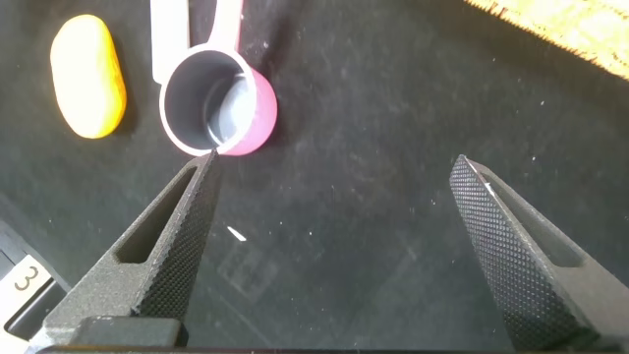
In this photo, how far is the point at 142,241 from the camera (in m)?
0.087

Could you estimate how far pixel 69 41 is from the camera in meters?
0.315

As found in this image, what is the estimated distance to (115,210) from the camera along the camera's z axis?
35.4cm

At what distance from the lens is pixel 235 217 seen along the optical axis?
30.9 cm

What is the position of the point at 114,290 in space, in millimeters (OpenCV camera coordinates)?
(-45, 25, 72)

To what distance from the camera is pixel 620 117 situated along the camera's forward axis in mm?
216

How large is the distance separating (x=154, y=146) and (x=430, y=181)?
0.275m

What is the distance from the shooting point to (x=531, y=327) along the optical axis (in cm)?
7.9

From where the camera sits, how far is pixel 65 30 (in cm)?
31.9

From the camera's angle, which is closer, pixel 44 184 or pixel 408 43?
pixel 408 43

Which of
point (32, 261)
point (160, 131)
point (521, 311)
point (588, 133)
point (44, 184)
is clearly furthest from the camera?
point (32, 261)

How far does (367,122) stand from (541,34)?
0.450 ft

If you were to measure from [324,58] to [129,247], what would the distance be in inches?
9.31

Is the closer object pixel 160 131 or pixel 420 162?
pixel 420 162

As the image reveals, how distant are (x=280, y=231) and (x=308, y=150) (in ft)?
0.257

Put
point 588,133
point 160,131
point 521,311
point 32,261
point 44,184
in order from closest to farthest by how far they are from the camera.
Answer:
point 521,311
point 588,133
point 160,131
point 44,184
point 32,261

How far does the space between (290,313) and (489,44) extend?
0.912 ft

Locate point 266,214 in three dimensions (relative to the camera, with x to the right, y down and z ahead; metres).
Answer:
(-0.042, 0.032, 0.298)

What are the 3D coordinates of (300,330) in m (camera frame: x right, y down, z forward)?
(-0.011, 0.138, 0.292)

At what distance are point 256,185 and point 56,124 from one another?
0.897 feet

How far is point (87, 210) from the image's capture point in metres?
0.367

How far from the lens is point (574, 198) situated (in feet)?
0.738

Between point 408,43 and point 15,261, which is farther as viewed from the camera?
point 15,261
